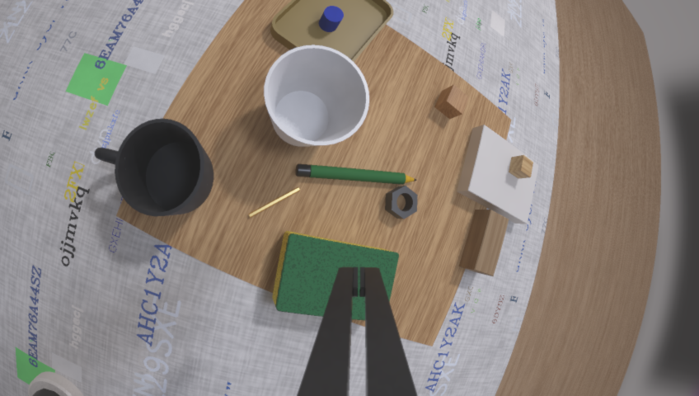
> what depth is pixel (548, 178) at
A) 916 millimeters
B) 1833 millimeters
C) 458 millimeters
C)
> Give the depth of the cup @ (316, 96) relative to the camera.
A) 153 millimeters
B) 324 millimeters
C) 73 millimeters
B)
> The mug @ (161, 168) is how far from the camera?
A) 411 millimeters
B) 176 millimeters
C) 629 millimeters
D) 269 millimeters
D)
> the camera and the block @ (484, 242) more than 200 millimeters apart?
A) No
B) Yes
B)
> What's the camera's distance to the nut @ (409, 202)?
A) 351 millimeters
B) 598 millimeters
A)
> From this vantage point, how far off is the sponge @ (318, 271)?
A) 284 millimeters
B) 961 millimeters
C) 522 millimeters
D) 154 millimeters
A)
> What depth does the camera see the cylinder @ (330, 18) at?
A) 308 millimeters
B) 477 millimeters
A)
> From where this photo was taken, how far away is pixel (404, 63)?
A) 1698 millimeters
B) 367 millimeters
C) 789 millimeters
D) 3653 millimeters
B)
